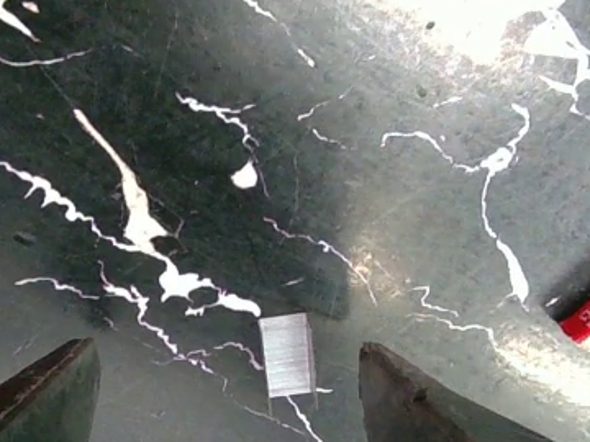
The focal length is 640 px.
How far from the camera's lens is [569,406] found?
18.6cm

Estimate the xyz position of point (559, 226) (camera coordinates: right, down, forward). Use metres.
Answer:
(0.064, 0.002, 0.162)

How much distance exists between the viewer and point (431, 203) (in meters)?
0.154

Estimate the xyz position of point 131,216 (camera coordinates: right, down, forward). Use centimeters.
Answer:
(-3.7, -0.1, 14.4)

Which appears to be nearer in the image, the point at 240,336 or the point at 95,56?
the point at 95,56

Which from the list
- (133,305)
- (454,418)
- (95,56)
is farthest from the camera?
(133,305)

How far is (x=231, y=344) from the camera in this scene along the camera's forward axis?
0.529 ft

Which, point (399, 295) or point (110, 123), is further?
point (399, 295)

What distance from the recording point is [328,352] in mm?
166

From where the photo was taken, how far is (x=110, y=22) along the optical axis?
0.420 feet

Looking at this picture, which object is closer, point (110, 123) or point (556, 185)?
point (110, 123)

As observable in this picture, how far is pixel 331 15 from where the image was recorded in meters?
0.134

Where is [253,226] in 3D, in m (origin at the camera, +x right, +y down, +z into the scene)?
(-0.010, 0.002, 0.150)

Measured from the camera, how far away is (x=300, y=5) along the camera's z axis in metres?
0.133

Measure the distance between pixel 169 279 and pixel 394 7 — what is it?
3.06 inches

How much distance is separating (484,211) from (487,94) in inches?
1.10

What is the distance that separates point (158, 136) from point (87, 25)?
0.086 feet

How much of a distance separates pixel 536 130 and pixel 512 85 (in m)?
0.013

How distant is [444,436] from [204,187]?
0.078 m

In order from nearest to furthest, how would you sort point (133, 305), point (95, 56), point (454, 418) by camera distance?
point (454, 418) → point (95, 56) → point (133, 305)

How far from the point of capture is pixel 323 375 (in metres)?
0.169

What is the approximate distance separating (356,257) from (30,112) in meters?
0.081

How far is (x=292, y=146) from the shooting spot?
0.472 feet
